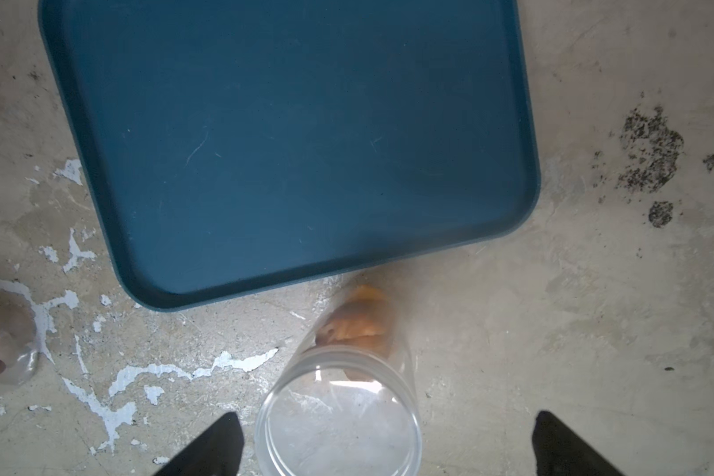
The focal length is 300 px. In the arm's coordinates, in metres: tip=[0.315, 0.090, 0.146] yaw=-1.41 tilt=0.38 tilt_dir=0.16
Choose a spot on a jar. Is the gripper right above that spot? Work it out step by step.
Jar: at (339, 455)
Going straight down, the gripper lands at: (386, 401)
Error right in the image ~ -0.019 m
Error up in the image ~ -0.022 m
Image right, in the arm's axes = (cos(yaw), sin(yaw)) = (cos(-1.41), sin(-1.41)) = (0.160, -0.987)
Image up, in the arm's axes = (-sin(yaw), cos(yaw)) = (0.987, 0.160)
Move = error right * image right + error up * image up = -0.019 * (0.160, -0.987) + (-0.022) * (0.987, 0.160) = (-0.025, 0.015) m
Target = tip + move = (0.315, 0.090) + (-0.025, 0.015) = (0.290, 0.105) m
Length of the move = sqrt((-0.025)**2 + 0.015**2) = 0.029 m
Lined up (within 0.02 m)? 0.029 >= 0.02, so no
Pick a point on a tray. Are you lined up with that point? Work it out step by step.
Tray: at (284, 135)
Going straight down, the gripper lands at: (386, 401)
Error right in the image ~ -0.073 m
Error up in the image ~ 0.124 m
Image right, in the arm's axes = (cos(yaw), sin(yaw)) = (cos(-1.41), sin(-1.41)) = (0.160, -0.987)
Image up, in the arm's axes = (-sin(yaw), cos(yaw)) = (0.987, 0.160)
Move = error right * image right + error up * image up = -0.073 * (0.160, -0.987) + 0.124 * (0.987, 0.160) = (0.111, 0.092) m
Target = tip + move = (0.315, 0.090) + (0.111, 0.092) = (0.426, 0.182) m
Length of the move = sqrt(0.111**2 + 0.092**2) = 0.144 m
Lined up (within 0.02 m)? 0.144 >= 0.02, so no
